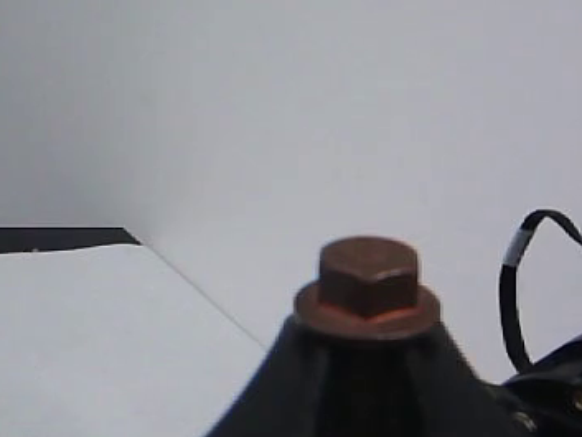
Input: Does the camera see the point at 88,325 from a shorter distance than the point at 150,14?
Output: yes
Input: Tell me the distance between the point at 144,371 and the point at 381,368. A rough figure will do. Write numbers in words.
Output: sixty centimetres
Input: Quick check: how far is the point at 84,332 from the point at 147,393? A rough figure will do. Write numbers in words.
Output: eight centimetres
Input: in the picture how much farther away the point at 470,98 is than the point at 381,368
A rough figure will do. Write numbers in words.
Output: fifty-seven centimetres
Input: The point at 147,393 is how far from the camera? A rough figure will do. Write numbers in words.
Output: sixty-six centimetres
Input: Estimate depth: the point at 144,371. A rough figure will do. Write numbers in words.
Output: sixty-eight centimetres
